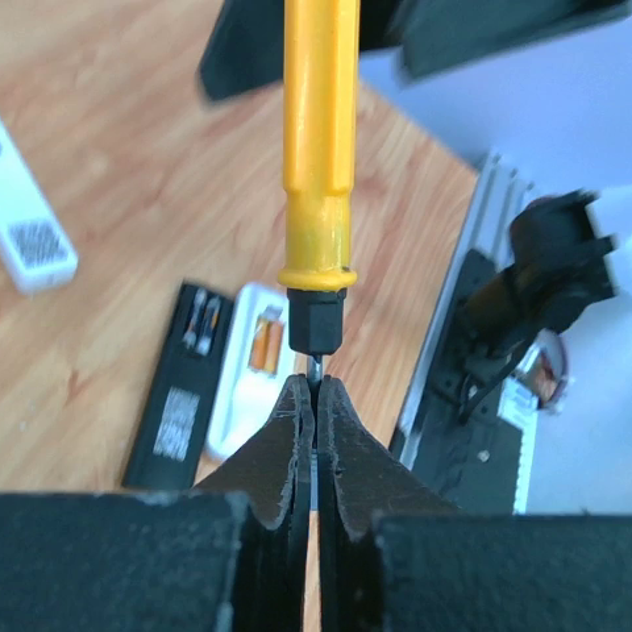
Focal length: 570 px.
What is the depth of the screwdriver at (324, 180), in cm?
13.0
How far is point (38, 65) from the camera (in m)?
0.436
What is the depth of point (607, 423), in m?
0.576
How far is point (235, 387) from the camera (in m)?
0.362
